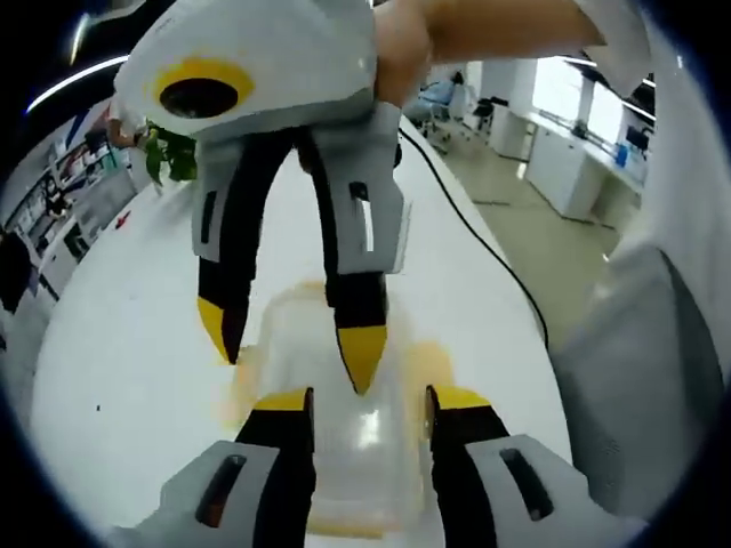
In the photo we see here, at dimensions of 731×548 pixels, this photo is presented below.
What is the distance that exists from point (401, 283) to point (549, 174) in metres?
2.781

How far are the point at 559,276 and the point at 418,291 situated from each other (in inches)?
67.65

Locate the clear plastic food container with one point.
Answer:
(331, 458)

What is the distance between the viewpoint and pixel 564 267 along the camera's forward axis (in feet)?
4.717

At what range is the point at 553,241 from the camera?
1.648 meters

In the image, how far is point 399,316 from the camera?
0.253 metres

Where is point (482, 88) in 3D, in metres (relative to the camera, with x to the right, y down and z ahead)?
(1.714, -2.873, 2.610)

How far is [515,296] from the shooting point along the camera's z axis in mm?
267

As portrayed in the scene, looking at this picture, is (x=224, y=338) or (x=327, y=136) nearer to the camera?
(x=327, y=136)

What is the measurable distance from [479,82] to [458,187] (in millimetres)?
3731

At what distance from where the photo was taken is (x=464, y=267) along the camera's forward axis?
0.302 metres

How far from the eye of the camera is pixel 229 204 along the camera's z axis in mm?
94

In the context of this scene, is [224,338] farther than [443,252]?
No

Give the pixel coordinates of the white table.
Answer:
[126, 343]

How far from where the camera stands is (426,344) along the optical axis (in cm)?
23.0

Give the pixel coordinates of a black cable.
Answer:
[474, 233]

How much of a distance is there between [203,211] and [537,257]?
1.947 m

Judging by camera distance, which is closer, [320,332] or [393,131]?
[393,131]

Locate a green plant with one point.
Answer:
(171,153)

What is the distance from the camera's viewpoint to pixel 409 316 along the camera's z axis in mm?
253

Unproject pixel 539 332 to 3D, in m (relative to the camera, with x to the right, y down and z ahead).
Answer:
(0.199, 0.069, 0.231)
